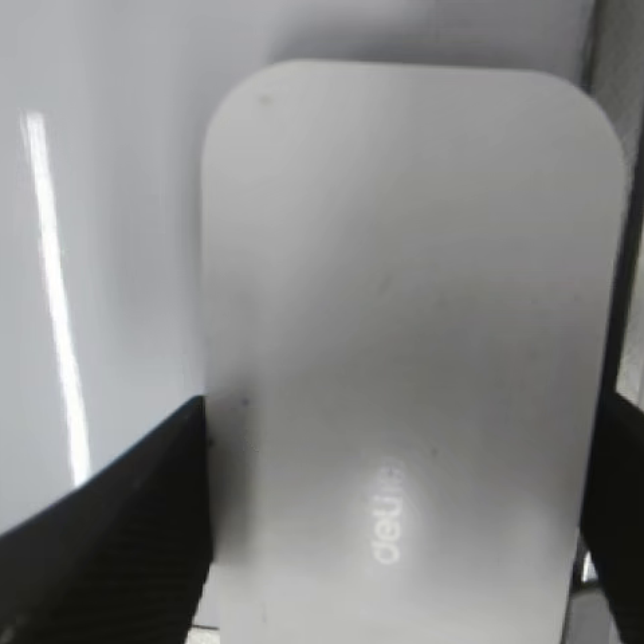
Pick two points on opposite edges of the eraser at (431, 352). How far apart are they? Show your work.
Real size ≈ 6.1 cm
Edge pixels: (208, 352), (603, 352)
Size in pixels = 603 − 208 = 395 px
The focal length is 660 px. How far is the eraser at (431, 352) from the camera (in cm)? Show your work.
Distance = focal length × real size / size in pixels = 660 × 6.1 / 395 = 10.2 cm
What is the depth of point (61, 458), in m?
0.154
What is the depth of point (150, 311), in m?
0.141
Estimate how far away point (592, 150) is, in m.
0.094
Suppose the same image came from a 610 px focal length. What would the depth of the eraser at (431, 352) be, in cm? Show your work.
Distance = focal length × real size / size in pixels = 610 × 6.1 / 395 = 9.4 cm
